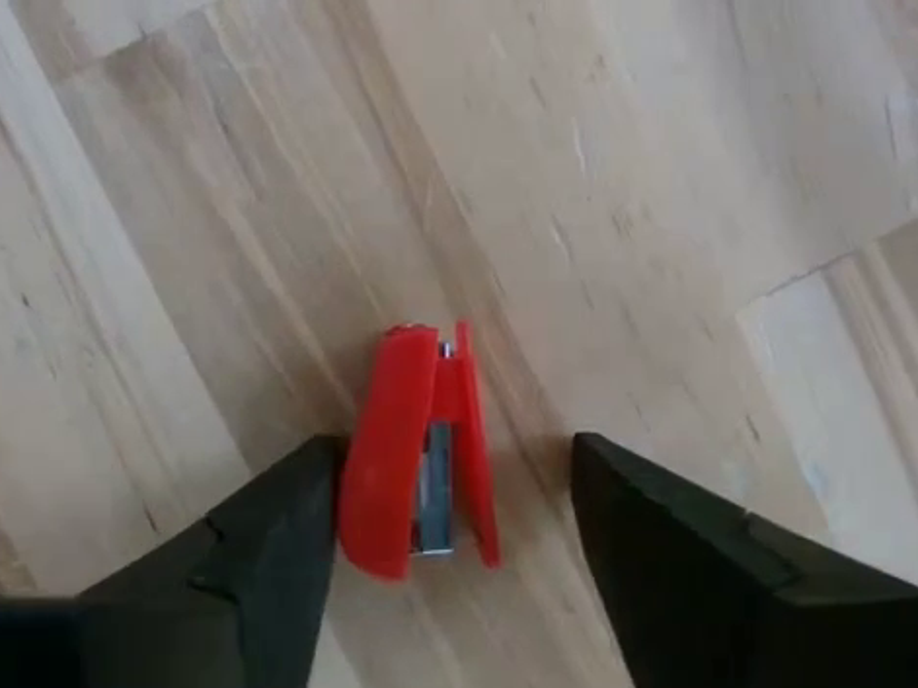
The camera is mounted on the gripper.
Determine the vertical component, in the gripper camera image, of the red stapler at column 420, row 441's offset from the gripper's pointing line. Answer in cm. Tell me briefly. Roughly 1.0 cm up.
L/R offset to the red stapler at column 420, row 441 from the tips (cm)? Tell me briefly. 0.8 cm to the left, more or less.
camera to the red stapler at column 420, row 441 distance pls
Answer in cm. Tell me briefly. 9.3 cm.
